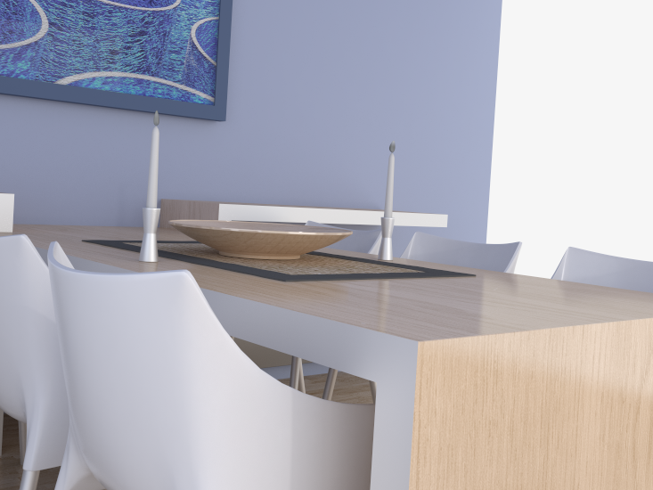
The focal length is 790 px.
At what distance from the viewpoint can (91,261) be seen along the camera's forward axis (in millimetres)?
1749

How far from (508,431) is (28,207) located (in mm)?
2350

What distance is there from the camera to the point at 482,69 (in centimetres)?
460

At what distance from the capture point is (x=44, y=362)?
145cm

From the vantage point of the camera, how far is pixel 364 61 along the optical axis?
401 cm

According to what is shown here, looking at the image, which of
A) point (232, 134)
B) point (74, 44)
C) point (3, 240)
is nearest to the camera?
point (3, 240)

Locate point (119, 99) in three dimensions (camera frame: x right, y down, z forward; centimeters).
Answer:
(-82, -58, 310)

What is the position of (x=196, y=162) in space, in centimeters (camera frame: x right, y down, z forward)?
(-57, -36, 343)

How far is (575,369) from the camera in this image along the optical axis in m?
1.22

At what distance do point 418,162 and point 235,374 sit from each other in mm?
3419

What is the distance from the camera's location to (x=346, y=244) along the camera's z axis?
9.94 feet

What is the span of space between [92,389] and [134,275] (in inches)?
8.1

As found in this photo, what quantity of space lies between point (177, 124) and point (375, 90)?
1.18 meters

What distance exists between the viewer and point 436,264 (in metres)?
2.26

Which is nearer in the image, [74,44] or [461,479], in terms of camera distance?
[461,479]

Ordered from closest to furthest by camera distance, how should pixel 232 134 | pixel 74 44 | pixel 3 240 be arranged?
pixel 3 240
pixel 74 44
pixel 232 134

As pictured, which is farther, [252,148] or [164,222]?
[252,148]

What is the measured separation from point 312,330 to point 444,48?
3.51 meters

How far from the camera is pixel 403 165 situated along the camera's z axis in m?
4.25

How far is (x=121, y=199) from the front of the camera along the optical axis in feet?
10.6

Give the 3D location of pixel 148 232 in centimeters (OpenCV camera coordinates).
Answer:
(-41, -3, 180)

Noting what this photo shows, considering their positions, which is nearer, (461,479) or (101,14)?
(461,479)

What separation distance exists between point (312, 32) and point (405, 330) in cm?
294
